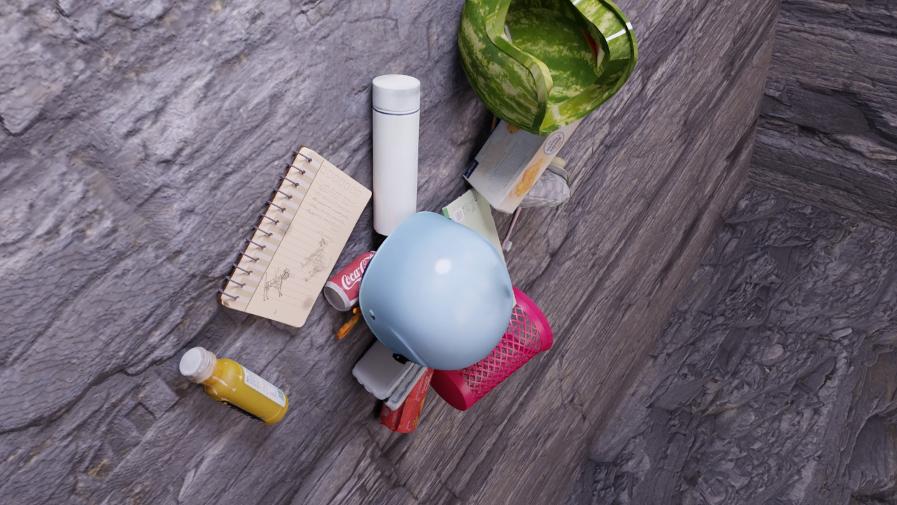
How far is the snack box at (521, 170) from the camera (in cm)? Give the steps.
Edge pixels: (579, 120), (510, 213)
Real size parallel to the image plane: about 20.0 cm
Size in the image = sqrt((579 - 510)^2 + (213 - 120)^2) = 116 px
Focal length: about 640 px
Depth = focal length * real size / size in the image = 640 * 20.0 / 116 = 110.3 cm
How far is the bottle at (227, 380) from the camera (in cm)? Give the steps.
Edge pixels: (181, 358), (287, 411)
Real size parallel to the image plane: about 15.5 cm
Size in the image = sqrt((287 - 181)^2 + (411 - 358)^2) = 119 px
Depth = focal length * real size / size in the image = 640 * 15.5 / 119 = 83.4 cm
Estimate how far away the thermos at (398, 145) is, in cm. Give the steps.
Edge pixels: (391, 74), (391, 233)
Real size parallel to the image plane: about 22.8 cm
Size in the image = 233 - 74 = 159 px
Depth = focal length * real size / size in the image = 640 * 22.8 / 159 = 91.8 cm
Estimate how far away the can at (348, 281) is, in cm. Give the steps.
Edge pixels: (363, 252), (342, 311)
Real size parallel to the image plane: about 9.4 cm
Size in the image = sqrt((363 - 342)^2 + (311 - 252)^2) = 63 px
Depth = focal length * real size / size in the image = 640 * 9.4 / 63 = 95.5 cm
